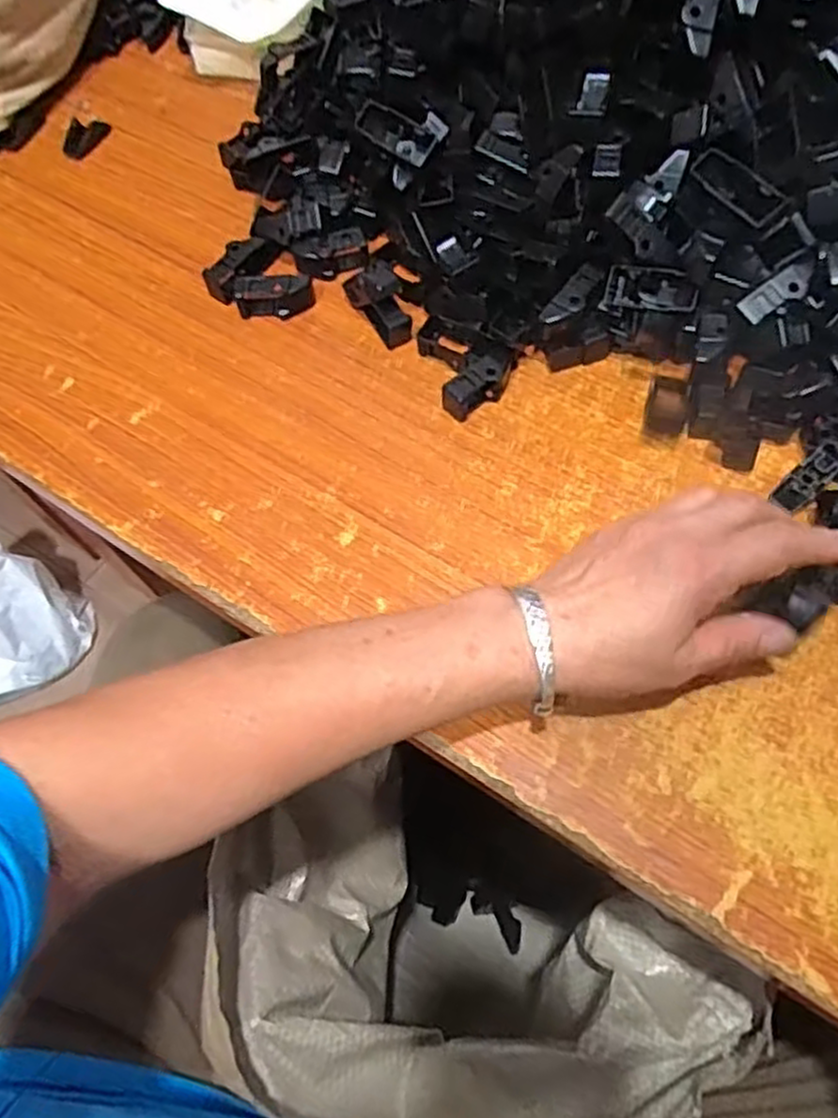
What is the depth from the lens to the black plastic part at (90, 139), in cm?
56.3
